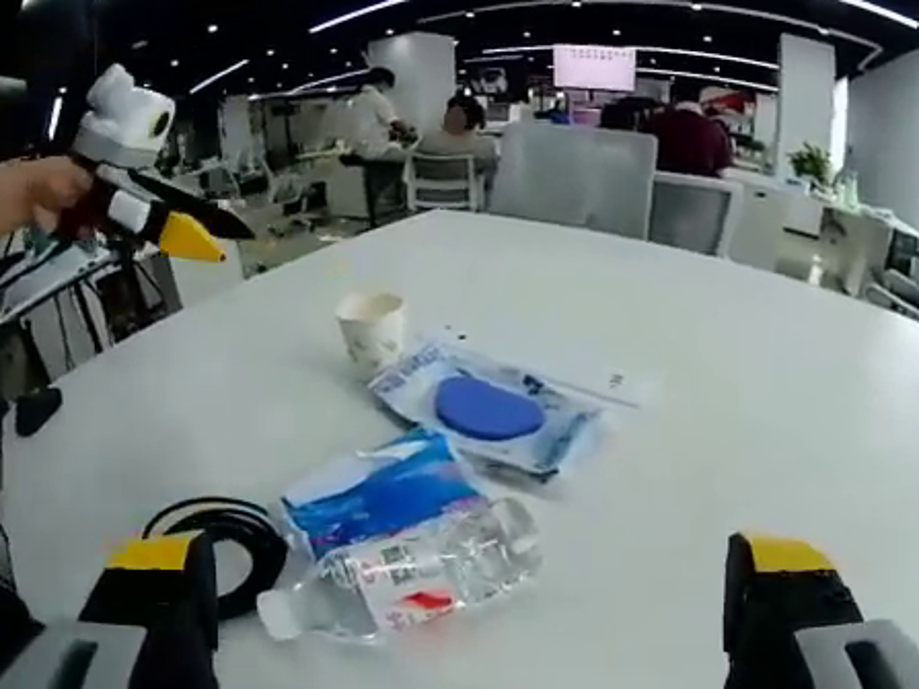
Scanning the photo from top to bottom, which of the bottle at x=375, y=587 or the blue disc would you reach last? The bottle
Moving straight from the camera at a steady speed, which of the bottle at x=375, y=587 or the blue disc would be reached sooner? The bottle
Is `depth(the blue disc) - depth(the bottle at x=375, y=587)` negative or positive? Positive
